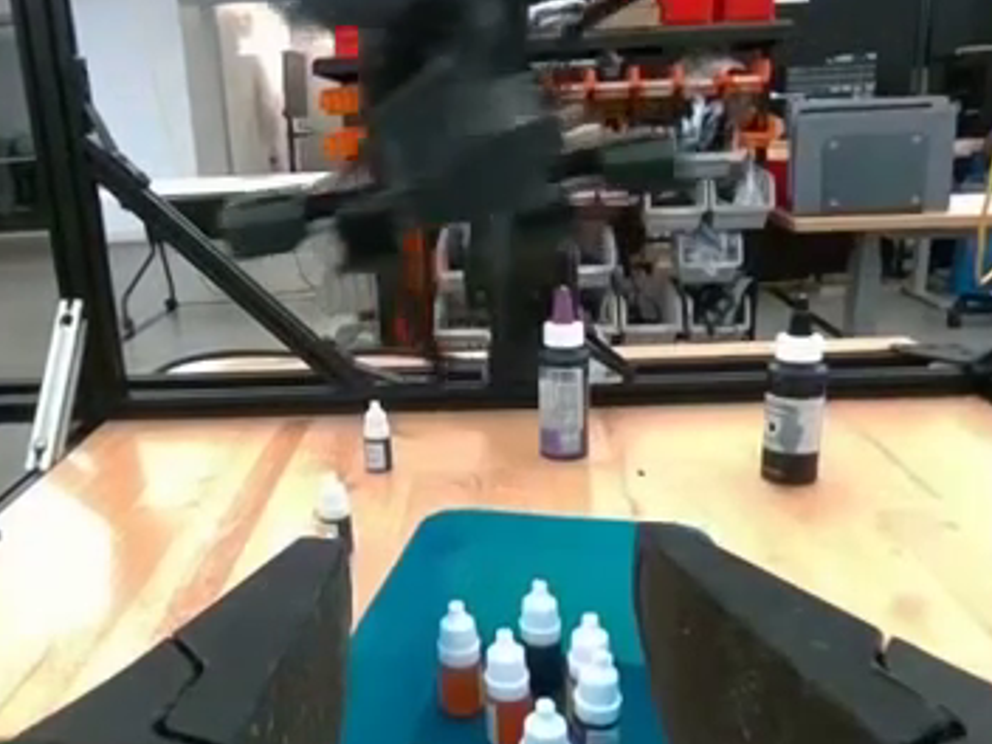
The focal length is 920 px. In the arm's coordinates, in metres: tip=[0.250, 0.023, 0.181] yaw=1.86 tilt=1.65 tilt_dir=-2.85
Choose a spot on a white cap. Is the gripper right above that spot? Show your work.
White cap: pixel (536, 624)
Going straight down, the gripper lands: below the image
Gap right in the image ≈ 0.030 m
Gap up in the image ≈ 0.244 m
Image right, in the arm's axes = (cos(yaw), sin(yaw)) = (cos(1.86), sin(1.86)) = (-0.285, 0.958)
Image up, in the arm's axes = (-sin(yaw), cos(yaw)) = (-0.958, -0.285)
Move = gap right × image right + gap up × image up = 0.030 × (-0.285, 0.958) + 0.244 × (-0.958, -0.285) = (-0.242, -0.041) m
Target = tip + move = (0.250, 0.023) + (-0.242, -0.041) = (0.008, -0.018) m
Distance to move = √((-0.242)² + (-0.041)²) = 0.245 m
Lined up (within 0.02 m)? 0.245 ≥ 0.02, so no
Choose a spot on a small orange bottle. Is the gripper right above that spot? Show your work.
Small orange bottle: pixel (463, 677)
Going straight down, the gripper lands: below the image
Gap right in the image ≈ -0.002 m
Gap up in the image ≈ 0.243 m
Image right, in the arm's axes = (cos(yaw), sin(yaw)) = (cos(1.86), sin(1.86)) = (-0.285, 0.958)
Image up, in the arm's axes = (-sin(yaw), cos(yaw)) = (-0.958, -0.285)
Move = gap right × image right + gap up × image up = -0.002 × (-0.285, 0.958) + 0.243 × (-0.958, -0.285) = (-0.232, -0.071) m
Target = tip + move = (0.250, 0.023) + (-0.232, -0.071) = (0.018, -0.048) m
Distance to move = √((-0.232)² + (-0.071)²) = 0.243 m
Lined up (within 0.02 m)? 0.243 ≥ 0.02, so no
